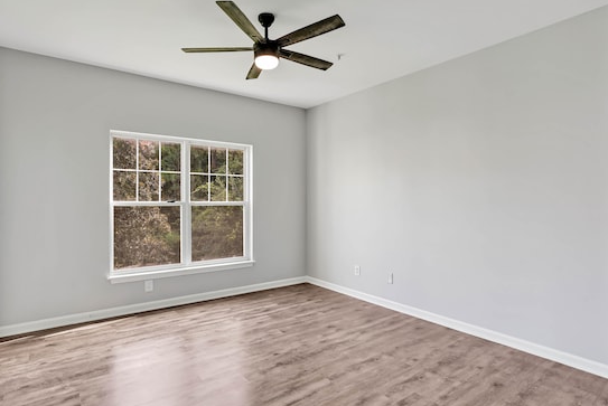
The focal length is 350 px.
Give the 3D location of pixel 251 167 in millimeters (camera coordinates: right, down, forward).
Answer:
(-765, -513, 5049)

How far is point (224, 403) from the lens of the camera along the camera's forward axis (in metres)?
2.25

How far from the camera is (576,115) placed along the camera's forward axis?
9.53 ft

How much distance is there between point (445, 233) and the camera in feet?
12.4

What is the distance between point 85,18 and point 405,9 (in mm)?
2511

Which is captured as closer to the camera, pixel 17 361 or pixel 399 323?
pixel 17 361

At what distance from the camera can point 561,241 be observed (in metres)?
2.98

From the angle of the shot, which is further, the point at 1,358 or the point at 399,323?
the point at 399,323

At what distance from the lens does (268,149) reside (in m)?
5.18

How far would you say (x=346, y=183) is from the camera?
4933 mm

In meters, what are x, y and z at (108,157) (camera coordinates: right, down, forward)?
(-2.18, -0.51, 3.82)

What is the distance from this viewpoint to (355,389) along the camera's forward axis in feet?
8.02

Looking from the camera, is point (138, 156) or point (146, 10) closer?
point (146, 10)

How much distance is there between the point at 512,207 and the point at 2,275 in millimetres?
4791

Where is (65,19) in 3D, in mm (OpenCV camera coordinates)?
(-1922, -1476, 2769)

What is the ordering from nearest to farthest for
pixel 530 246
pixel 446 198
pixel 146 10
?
pixel 146 10 < pixel 530 246 < pixel 446 198

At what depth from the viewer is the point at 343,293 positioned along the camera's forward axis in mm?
4943

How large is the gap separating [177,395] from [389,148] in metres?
3.40

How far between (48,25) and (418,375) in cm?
408

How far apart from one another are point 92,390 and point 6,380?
0.71m

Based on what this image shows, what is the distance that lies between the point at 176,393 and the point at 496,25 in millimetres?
3756

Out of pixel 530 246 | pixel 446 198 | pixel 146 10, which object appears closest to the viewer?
pixel 146 10

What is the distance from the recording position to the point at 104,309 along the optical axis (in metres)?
3.78
